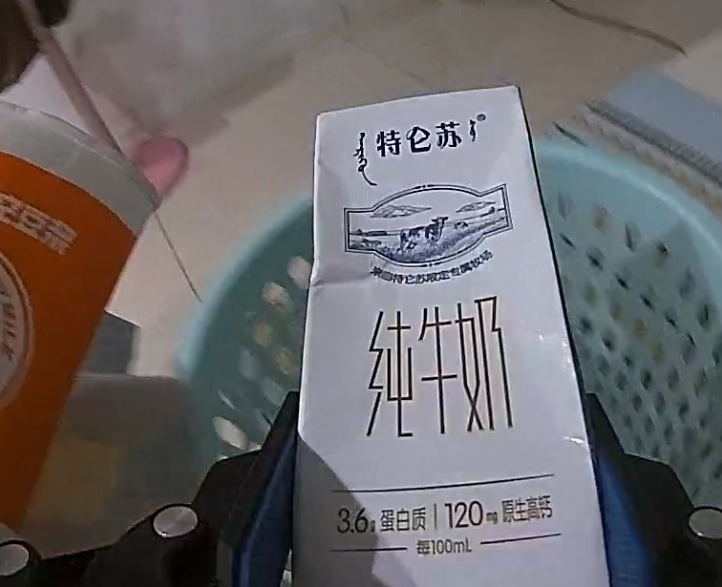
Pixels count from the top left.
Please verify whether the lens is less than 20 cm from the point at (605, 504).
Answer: Yes.
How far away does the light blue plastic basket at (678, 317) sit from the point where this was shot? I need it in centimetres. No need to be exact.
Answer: 27 cm.
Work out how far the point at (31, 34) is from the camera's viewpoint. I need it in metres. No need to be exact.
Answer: 1.17 m.
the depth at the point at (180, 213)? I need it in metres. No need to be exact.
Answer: 1.44 m.
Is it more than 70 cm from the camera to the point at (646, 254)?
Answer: No.
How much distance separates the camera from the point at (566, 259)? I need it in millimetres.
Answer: 328 mm.
